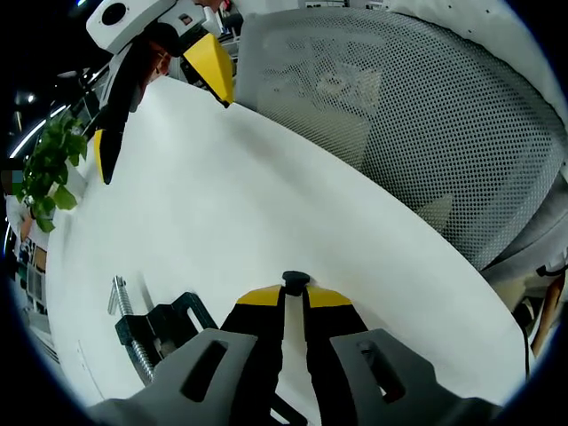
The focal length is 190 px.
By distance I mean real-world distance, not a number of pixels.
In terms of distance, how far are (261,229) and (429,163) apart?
17.0 centimetres

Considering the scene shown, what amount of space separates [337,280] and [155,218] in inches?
8.35

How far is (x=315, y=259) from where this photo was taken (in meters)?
0.138

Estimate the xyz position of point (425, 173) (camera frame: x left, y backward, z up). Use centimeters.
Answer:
(-13.1, -14.7, 3.2)

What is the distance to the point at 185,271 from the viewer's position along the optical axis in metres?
0.148

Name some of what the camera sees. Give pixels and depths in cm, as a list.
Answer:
- black stopper [295, 282]: 12.4 cm

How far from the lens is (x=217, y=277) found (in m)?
0.142

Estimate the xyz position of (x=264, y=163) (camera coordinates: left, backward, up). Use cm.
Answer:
(2.8, -19.7, 4.6)

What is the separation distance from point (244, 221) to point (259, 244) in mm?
28

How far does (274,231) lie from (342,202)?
0.063 metres

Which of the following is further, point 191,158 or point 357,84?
point 191,158

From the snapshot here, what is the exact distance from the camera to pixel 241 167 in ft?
0.658

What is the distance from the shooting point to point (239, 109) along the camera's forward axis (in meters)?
0.274

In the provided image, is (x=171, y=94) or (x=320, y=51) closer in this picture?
(x=320, y=51)

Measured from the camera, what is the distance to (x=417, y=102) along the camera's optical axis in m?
0.127

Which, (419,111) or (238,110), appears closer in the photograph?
(419,111)

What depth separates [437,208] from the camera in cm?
14.6

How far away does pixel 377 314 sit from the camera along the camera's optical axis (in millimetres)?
108
